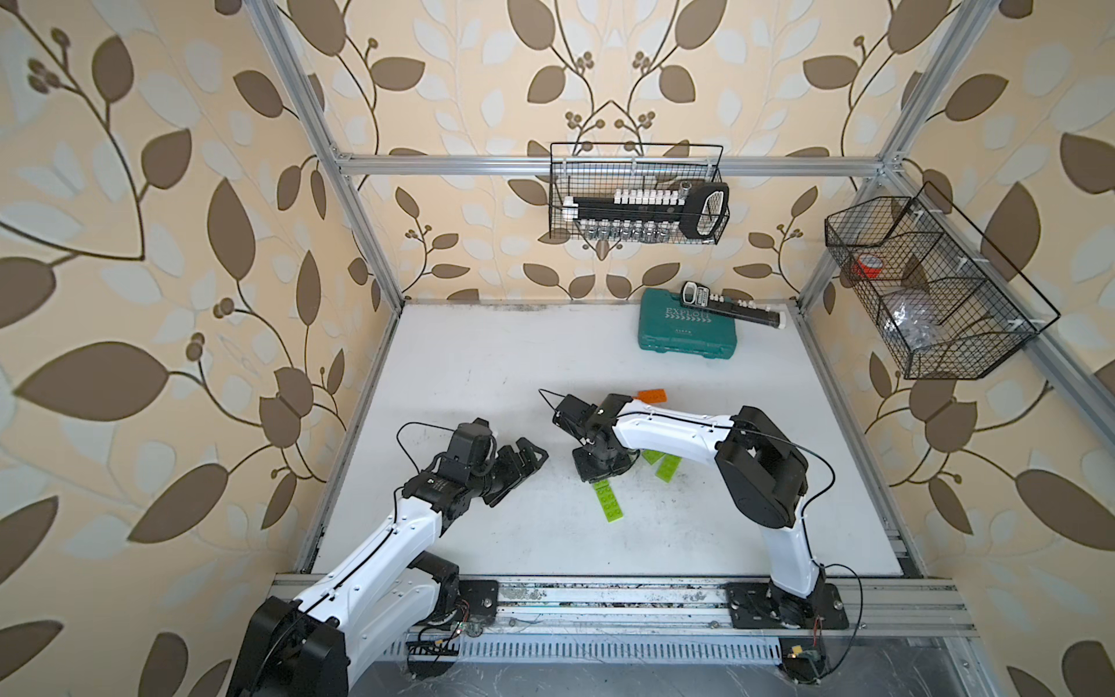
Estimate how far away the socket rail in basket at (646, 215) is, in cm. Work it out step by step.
Physical size ≈ 10.4 cm
Opposite edges: (646, 190), (646, 240)
Size in the image = 240 - 190 = 50 px
Focal length ≈ 430 px
Depth = focal length · physical size / size in the image = 430 · 10.4 / 50 = 89.4 cm
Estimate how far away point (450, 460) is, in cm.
65.4
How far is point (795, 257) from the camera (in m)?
1.145
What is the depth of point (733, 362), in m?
1.091
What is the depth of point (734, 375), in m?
1.084
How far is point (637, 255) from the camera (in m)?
1.137
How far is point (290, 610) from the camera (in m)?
0.425
